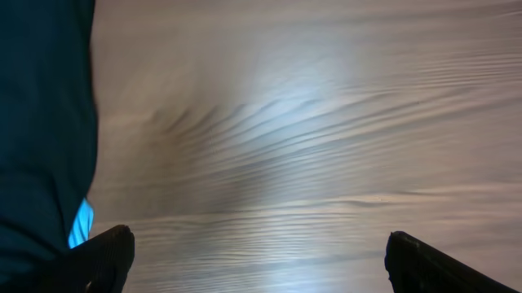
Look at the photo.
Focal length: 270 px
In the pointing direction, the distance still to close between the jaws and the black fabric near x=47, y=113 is 0.183 m.
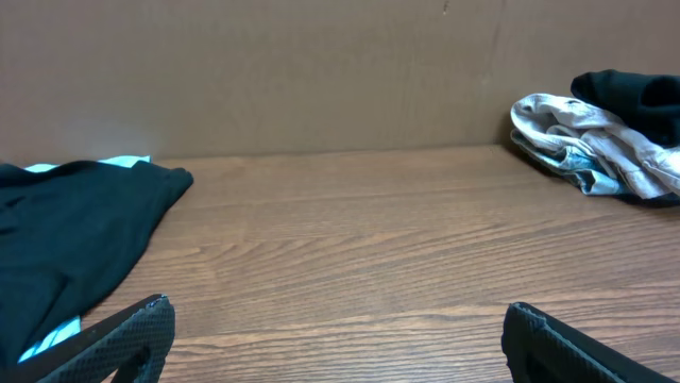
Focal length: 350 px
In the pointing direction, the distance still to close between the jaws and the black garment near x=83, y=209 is 0.293 m.
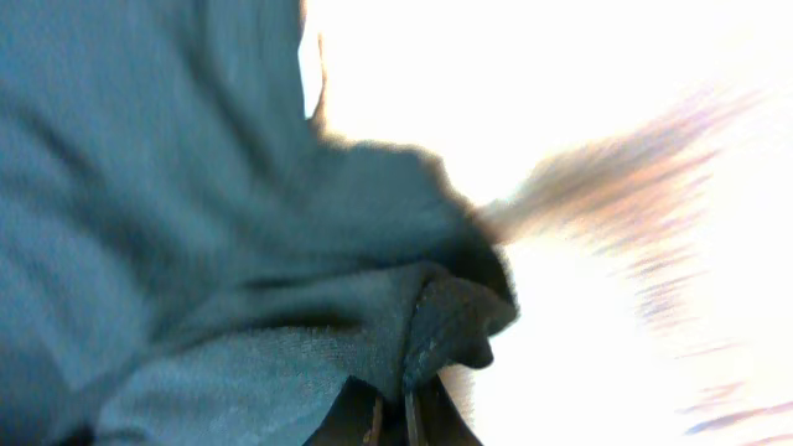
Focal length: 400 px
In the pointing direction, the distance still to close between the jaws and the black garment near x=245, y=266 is 0.067 m.
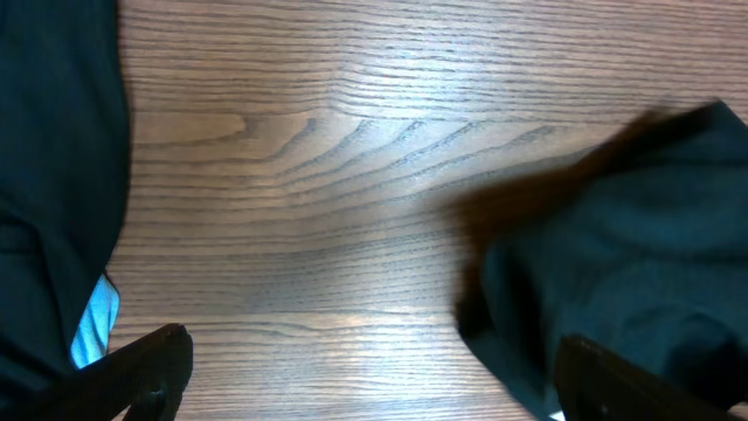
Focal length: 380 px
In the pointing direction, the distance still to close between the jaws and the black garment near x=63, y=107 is 0.121 m.
